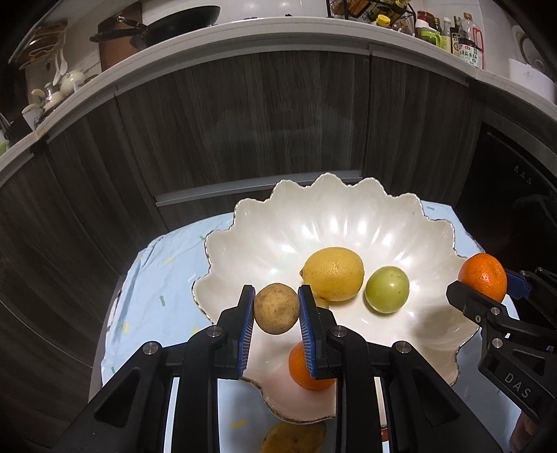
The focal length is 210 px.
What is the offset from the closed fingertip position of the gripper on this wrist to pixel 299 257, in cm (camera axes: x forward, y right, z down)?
(13.9, 3.1, -0.9)

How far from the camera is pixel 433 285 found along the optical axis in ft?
0.64

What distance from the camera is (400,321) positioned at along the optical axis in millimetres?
190

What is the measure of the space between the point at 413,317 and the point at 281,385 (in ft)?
0.52

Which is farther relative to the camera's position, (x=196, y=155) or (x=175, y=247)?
(x=196, y=155)

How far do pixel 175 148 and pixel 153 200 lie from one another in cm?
18.1

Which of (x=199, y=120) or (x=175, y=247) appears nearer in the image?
(x=175, y=247)

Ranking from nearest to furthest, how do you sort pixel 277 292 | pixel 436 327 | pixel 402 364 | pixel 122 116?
1. pixel 402 364
2. pixel 277 292
3. pixel 436 327
4. pixel 122 116

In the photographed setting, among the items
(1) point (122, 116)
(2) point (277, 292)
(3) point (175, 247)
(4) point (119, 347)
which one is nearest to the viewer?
(2) point (277, 292)

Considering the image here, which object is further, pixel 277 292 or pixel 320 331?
pixel 277 292

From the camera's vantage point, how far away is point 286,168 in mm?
516

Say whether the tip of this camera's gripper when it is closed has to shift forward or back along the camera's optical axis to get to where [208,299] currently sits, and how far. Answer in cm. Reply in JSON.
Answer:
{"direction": "forward", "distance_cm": 4.4}

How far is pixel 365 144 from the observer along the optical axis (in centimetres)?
47.3

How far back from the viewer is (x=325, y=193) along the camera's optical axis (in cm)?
28.2

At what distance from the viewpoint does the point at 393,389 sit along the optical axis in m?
0.05

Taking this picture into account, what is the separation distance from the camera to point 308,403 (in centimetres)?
12.2

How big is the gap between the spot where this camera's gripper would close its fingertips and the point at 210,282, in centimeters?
8.4

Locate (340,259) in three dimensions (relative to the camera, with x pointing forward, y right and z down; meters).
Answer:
(0.195, 0.062, 0.021)

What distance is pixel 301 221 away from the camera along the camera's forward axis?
0.28 m

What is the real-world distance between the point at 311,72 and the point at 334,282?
1.376 ft

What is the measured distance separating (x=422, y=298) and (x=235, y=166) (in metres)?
0.47

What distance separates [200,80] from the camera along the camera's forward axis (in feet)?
1.12

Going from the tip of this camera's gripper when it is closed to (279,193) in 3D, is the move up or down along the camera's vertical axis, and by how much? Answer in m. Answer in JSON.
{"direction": "up", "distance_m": 0.091}

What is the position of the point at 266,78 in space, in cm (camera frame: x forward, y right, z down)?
(35.7, -1.9, -32.9)

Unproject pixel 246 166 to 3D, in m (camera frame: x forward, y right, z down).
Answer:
(0.504, -0.071, -0.173)

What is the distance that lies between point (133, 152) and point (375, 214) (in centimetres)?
56.2

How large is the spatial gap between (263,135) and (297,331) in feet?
1.36
